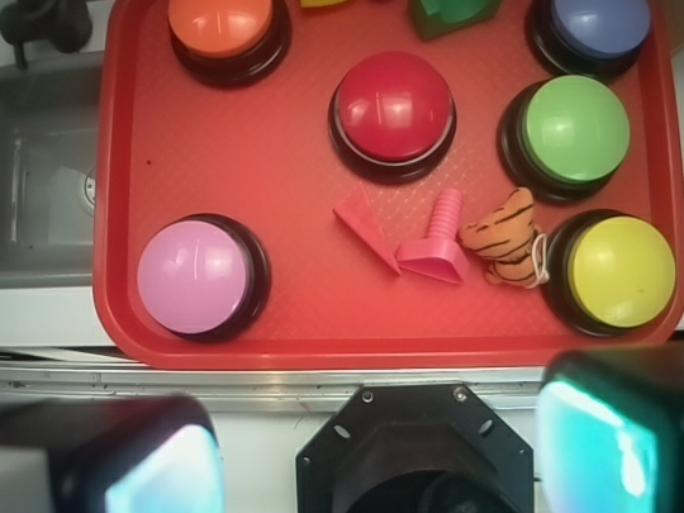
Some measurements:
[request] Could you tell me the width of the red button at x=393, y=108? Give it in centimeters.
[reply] 7.6 centimeters.
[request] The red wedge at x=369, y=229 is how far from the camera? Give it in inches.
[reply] 10.2 inches.
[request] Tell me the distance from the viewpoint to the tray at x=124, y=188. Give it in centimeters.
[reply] 28.3 centimeters.
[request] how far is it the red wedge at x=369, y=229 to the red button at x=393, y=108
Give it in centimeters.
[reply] 7.6 centimeters.
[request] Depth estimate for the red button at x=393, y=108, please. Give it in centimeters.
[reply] 25.6 centimeters.
